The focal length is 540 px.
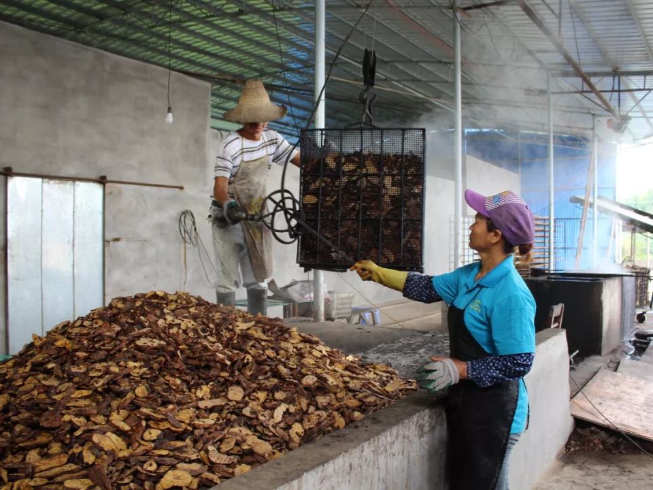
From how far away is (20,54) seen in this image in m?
6.21

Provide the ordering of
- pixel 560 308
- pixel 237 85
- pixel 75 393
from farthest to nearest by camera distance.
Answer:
pixel 237 85 → pixel 560 308 → pixel 75 393

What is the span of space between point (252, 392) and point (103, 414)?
1.98ft

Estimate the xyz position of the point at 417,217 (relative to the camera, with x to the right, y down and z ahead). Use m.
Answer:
(0.56, -0.17, 3.37)

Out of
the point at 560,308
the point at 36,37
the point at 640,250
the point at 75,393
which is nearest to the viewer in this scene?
the point at 75,393

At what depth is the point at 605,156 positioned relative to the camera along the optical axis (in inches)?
871

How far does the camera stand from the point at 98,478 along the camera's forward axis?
1.63m

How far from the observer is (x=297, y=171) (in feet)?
32.7

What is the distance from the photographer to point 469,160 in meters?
15.4

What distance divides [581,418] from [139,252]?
223 inches

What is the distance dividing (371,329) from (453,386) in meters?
2.09

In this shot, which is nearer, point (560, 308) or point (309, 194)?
point (309, 194)

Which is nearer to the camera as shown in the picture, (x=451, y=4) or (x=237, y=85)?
(x=451, y=4)

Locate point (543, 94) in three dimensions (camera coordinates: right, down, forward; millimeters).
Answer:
(5564, -3853, 14004)

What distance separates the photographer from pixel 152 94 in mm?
7575

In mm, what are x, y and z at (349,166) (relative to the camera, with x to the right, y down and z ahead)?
(146, -491, 3401)

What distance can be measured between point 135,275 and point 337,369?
530 cm

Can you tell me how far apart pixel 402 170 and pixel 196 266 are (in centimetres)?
542

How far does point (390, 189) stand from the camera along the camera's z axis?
11.1ft

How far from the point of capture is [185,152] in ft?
26.6

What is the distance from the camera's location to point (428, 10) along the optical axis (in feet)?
29.2

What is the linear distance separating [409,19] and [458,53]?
1231 millimetres

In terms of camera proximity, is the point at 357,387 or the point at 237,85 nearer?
the point at 357,387
